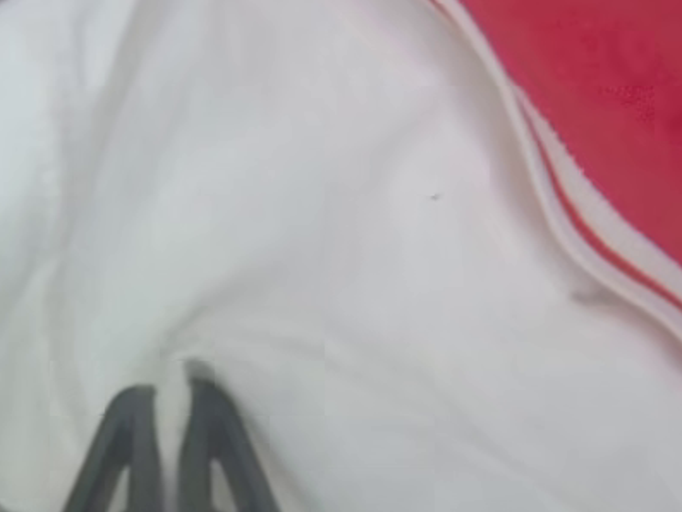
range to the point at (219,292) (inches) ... 5
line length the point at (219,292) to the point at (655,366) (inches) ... 3
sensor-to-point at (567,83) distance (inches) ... 6
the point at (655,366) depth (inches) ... 6
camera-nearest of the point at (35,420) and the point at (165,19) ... point at (35,420)
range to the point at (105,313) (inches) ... 5
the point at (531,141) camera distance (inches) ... 6
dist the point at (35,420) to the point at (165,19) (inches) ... 3
